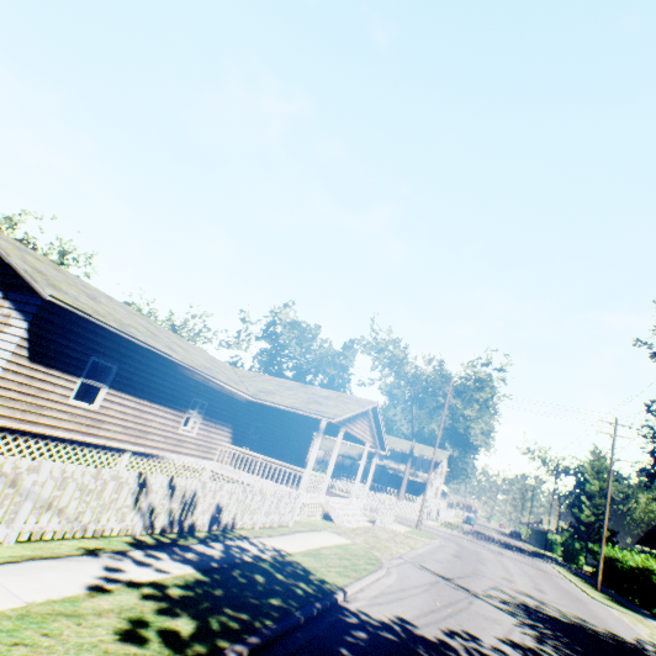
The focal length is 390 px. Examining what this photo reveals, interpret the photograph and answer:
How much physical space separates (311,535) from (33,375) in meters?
9.94

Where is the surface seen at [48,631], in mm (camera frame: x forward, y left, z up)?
(4077, 2922, -3206)

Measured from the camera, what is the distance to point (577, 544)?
145ft

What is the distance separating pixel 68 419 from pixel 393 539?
15177 mm

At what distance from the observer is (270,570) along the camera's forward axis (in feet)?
27.2

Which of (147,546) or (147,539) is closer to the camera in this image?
(147,546)

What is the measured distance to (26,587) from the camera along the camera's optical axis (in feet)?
15.9

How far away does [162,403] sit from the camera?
51.7 ft

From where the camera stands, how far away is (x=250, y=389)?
2074 cm

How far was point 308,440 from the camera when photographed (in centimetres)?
2778

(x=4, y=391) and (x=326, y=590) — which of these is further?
(x=4, y=391)

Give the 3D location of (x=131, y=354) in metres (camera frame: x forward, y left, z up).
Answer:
(14.29, 6.91, -1.02)

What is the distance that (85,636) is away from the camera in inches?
164

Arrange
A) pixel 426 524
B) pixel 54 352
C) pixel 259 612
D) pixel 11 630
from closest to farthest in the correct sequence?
pixel 11 630
pixel 259 612
pixel 54 352
pixel 426 524

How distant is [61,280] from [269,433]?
13.3 metres

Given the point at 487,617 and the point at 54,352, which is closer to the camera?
the point at 487,617

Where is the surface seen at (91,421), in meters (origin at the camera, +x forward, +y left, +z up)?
(13.27, 7.77, -3.15)

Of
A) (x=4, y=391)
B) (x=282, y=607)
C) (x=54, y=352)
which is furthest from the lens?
(x=54, y=352)

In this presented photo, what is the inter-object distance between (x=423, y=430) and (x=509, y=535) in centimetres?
2899

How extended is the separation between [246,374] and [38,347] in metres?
14.1

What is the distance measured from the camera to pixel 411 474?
55619 millimetres

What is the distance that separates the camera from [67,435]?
12.5 meters

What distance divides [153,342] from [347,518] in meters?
12.4
